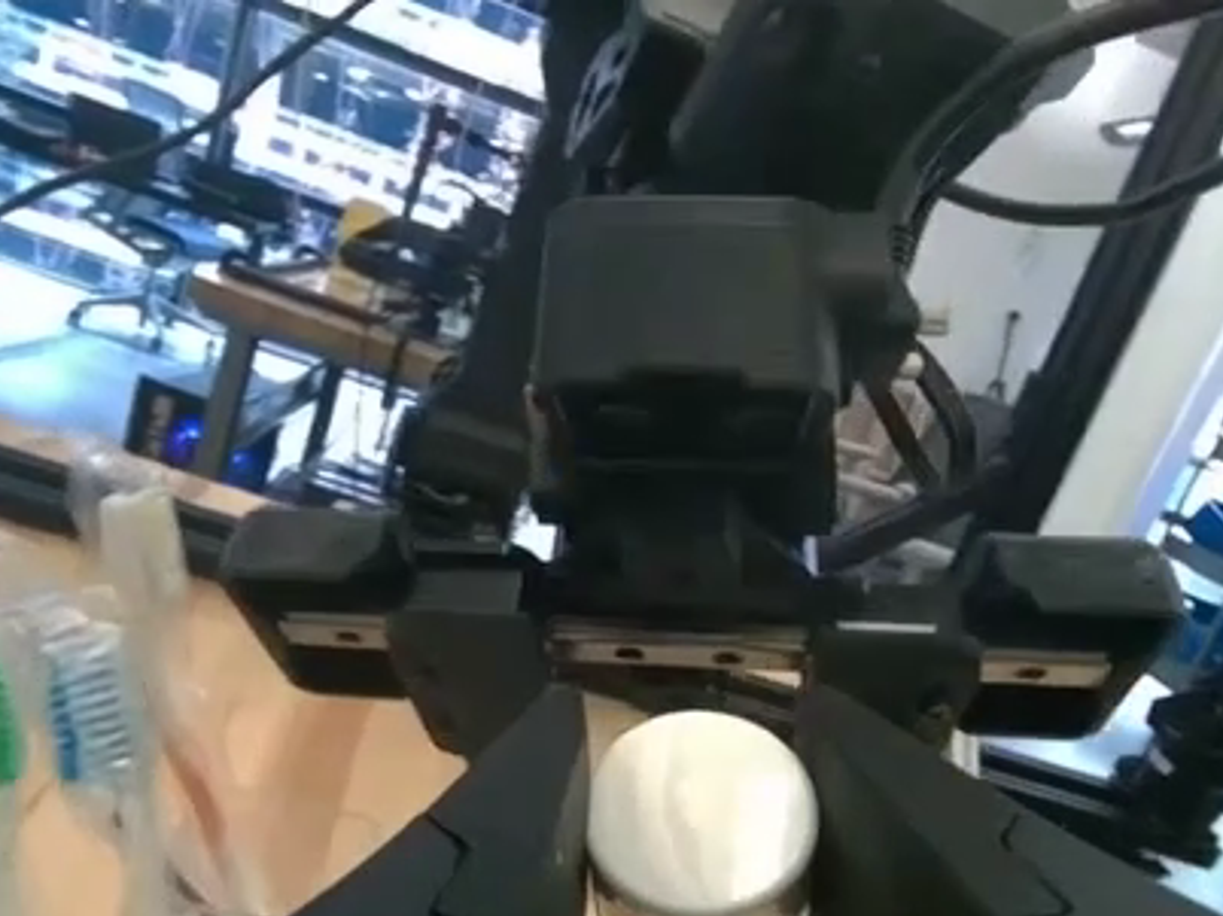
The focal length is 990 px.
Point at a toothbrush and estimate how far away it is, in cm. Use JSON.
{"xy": [95, 701], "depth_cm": 18.4}
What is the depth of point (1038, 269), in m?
4.072
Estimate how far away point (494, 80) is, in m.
3.893
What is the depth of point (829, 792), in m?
0.088
